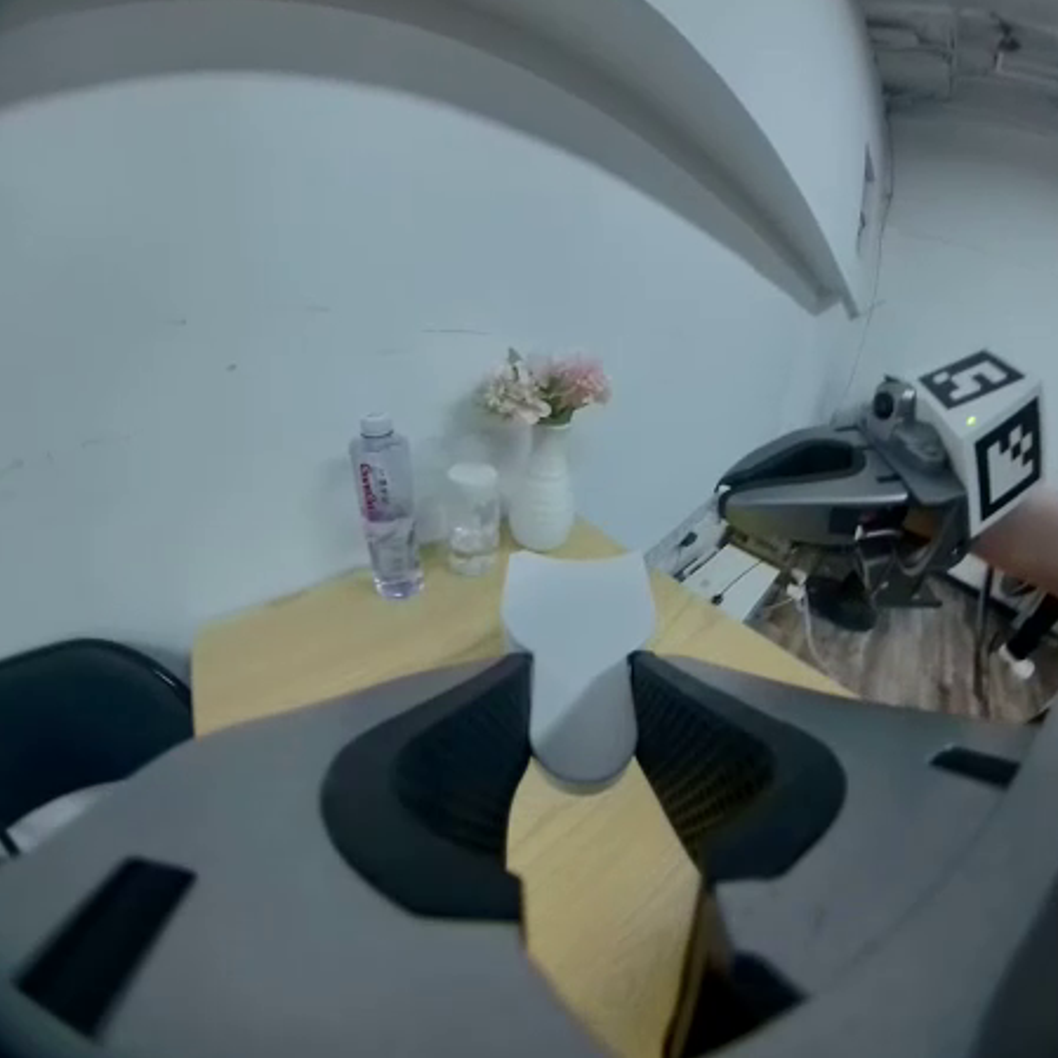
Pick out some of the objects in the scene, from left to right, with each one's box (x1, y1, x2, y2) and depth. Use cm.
1. clear plastic bottle: [351, 412, 424, 599], 33.2 cm
2. clear glass cup: [445, 462, 502, 577], 42.1 cm
3. white vase: [509, 424, 575, 551], 49.6 cm

